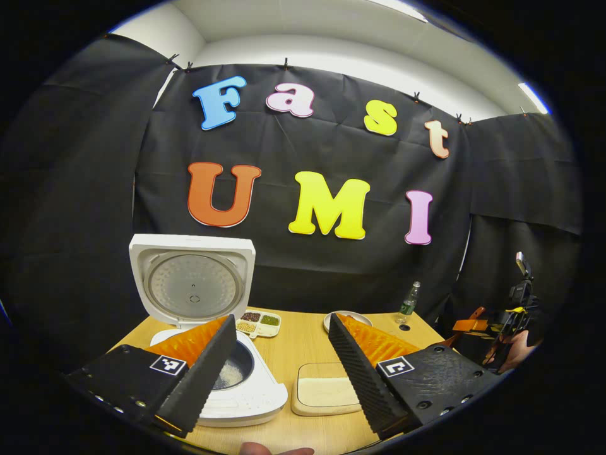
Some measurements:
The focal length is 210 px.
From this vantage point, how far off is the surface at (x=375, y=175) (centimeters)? 85.8 cm
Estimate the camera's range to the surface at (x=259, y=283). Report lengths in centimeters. 81.5 cm
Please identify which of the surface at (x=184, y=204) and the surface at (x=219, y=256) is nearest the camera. the surface at (x=219, y=256)
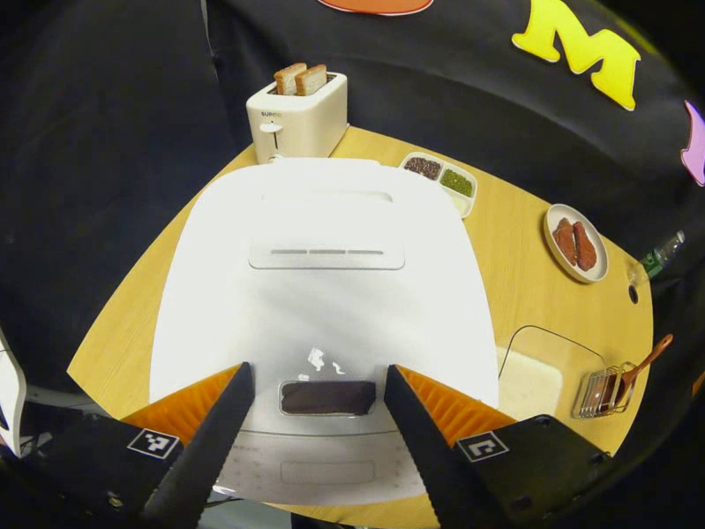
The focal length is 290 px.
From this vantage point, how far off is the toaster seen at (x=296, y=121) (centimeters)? 35.6 cm
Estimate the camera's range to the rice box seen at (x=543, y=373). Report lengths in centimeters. 30.6 cm
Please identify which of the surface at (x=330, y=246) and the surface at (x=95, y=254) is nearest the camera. the surface at (x=330, y=246)
